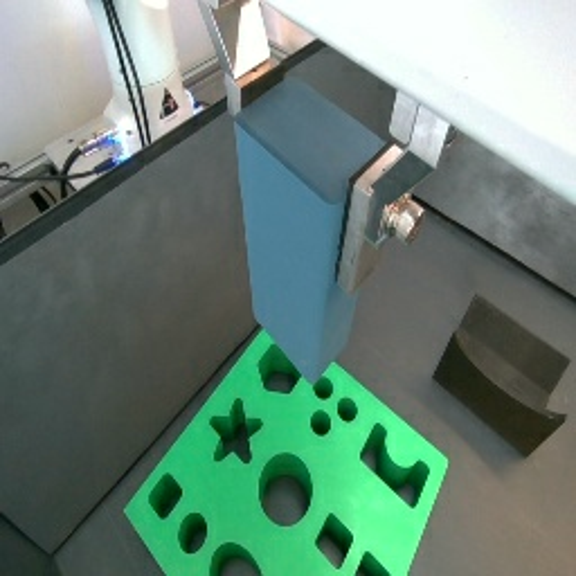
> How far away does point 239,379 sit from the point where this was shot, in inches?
16 in
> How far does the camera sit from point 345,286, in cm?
13 cm
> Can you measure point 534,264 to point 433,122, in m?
0.56 m
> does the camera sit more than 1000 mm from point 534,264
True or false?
false
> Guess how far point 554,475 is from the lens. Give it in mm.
394 mm
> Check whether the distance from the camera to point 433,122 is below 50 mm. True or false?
false
